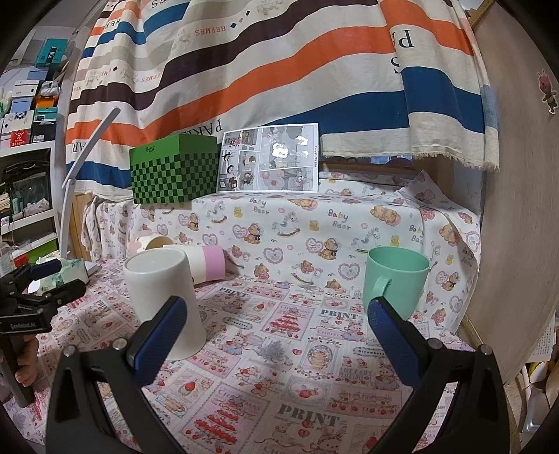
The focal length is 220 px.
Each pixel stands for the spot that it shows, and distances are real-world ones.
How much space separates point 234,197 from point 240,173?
0.095 metres

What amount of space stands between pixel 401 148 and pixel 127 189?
663mm

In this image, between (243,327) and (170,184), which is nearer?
(243,327)

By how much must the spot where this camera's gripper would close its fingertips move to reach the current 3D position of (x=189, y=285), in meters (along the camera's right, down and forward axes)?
(-0.093, 0.016, 0.076)

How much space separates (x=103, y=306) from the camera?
0.259 meters

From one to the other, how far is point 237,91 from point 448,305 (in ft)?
2.088

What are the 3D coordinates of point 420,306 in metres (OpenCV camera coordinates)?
(0.236, 0.118, 0.287)

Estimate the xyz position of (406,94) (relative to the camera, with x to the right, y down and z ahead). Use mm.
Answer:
(164, -180, 195)

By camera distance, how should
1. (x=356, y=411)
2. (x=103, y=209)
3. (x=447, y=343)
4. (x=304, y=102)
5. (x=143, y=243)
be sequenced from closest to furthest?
(x=356, y=411) → (x=447, y=343) → (x=143, y=243) → (x=304, y=102) → (x=103, y=209)

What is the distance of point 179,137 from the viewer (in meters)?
0.333

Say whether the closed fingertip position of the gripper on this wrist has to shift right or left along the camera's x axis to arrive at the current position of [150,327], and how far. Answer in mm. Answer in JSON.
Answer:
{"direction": "left", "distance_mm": 51}

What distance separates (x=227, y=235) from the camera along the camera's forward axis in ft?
1.278

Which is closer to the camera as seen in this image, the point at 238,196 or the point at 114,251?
the point at 238,196

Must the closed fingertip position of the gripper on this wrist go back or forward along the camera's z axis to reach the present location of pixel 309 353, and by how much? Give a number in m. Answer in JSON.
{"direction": "forward", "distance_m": 0.086}

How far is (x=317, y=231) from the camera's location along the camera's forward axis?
335 mm

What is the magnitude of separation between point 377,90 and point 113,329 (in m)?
0.539

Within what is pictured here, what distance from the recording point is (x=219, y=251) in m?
0.365

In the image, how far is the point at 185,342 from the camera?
0.197 meters

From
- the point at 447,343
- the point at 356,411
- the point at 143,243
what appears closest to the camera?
the point at 356,411

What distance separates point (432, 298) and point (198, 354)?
1.234ft

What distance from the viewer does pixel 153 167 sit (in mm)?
370

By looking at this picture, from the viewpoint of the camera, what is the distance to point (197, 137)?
1.263ft

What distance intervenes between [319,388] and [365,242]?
0.220 meters

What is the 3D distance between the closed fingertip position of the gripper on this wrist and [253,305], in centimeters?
19.7

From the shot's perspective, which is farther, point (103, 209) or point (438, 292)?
point (103, 209)

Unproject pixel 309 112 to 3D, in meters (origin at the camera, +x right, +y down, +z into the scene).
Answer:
(0.067, -0.265, 0.408)

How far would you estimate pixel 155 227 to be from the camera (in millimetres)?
440
